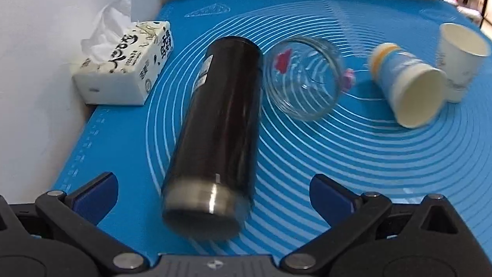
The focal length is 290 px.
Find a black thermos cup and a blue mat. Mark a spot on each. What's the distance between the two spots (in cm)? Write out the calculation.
Black thermos cup: pixel (216, 128), depth ~ 20.8 cm
Blue mat: pixel (411, 183), depth ~ 20.7 cm
Gap in the image plane ~ 17.8 cm
Depth gap = 20.8 - 20.7 = 0.1 cm
Total distance = sqrt(gap in the image plane**2 + depth gap**2) = sqrt(17.8**2 + 0.1**2) = 17.8 cm
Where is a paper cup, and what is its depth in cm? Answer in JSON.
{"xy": [407, 89], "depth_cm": 22.9}
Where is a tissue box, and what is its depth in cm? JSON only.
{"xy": [125, 65], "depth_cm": 30.8}
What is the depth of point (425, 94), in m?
0.235
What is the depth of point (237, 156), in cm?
19.7
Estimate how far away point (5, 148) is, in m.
0.216
